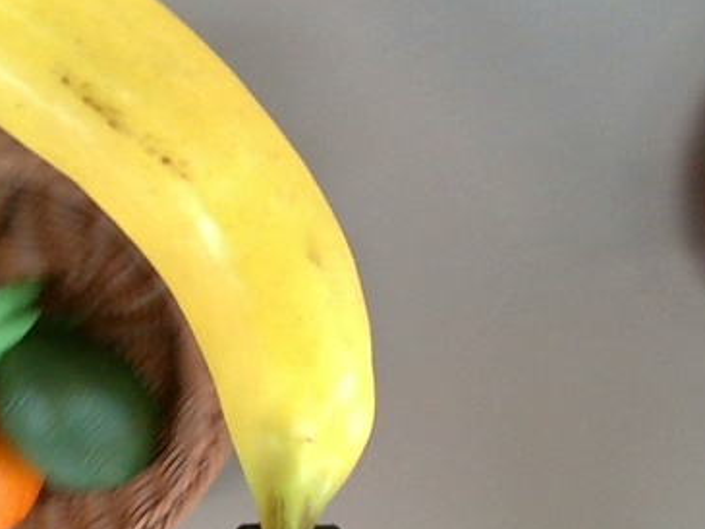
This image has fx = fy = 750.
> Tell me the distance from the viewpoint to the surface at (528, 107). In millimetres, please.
354 millimetres
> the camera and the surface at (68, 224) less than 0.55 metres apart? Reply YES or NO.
YES
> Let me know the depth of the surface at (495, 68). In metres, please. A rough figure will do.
0.35 metres
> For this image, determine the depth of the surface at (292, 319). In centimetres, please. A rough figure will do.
15 centimetres
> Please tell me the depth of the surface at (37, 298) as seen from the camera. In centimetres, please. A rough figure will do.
35 centimetres
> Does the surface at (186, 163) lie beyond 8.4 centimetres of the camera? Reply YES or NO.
YES
